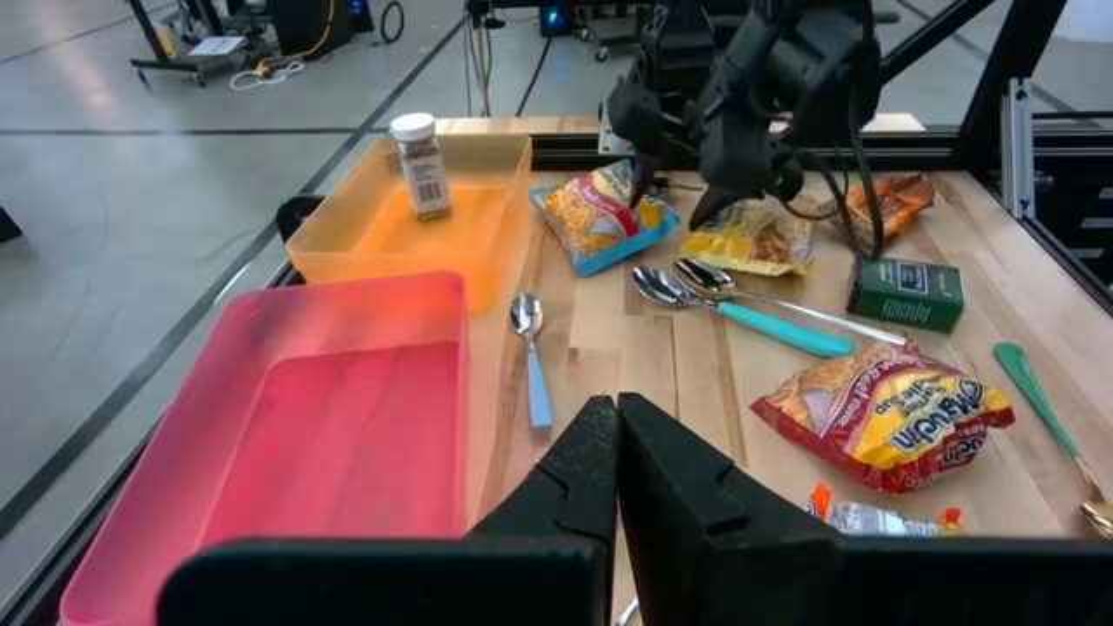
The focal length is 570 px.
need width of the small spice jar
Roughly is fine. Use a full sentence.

The estimated width of the small spice jar is 4cm.

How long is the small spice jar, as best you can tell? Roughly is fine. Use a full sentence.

The physical length of the small spice jar comes to roughly 11cm.

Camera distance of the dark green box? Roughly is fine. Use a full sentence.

Looking through the camera, the dark green box is about 46cm away.

